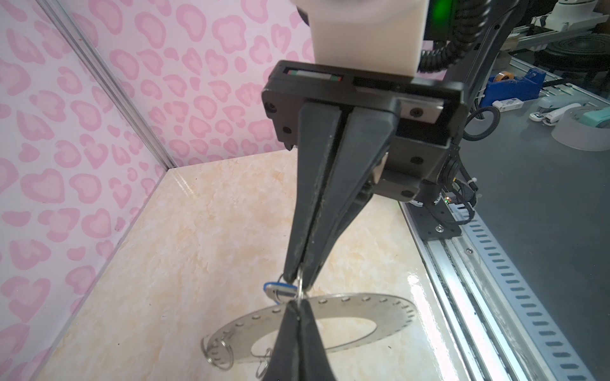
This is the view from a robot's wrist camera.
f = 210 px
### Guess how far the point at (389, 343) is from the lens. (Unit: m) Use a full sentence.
The camera is separated from the point at (389, 343) by 0.314 meters.

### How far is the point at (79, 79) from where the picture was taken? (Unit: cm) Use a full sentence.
In camera coordinates, the point at (79, 79) has a depth of 55.1 centimeters.

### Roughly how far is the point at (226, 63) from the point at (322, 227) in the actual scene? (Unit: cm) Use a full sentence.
The 3D distance between the point at (226, 63) and the point at (322, 227) comes to 65.0 centimeters.

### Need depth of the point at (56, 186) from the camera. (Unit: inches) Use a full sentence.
In this image, the depth of the point at (56, 186) is roughly 18.7 inches.

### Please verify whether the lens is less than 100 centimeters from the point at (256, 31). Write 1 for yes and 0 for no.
1

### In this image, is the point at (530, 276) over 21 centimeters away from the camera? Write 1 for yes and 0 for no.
1

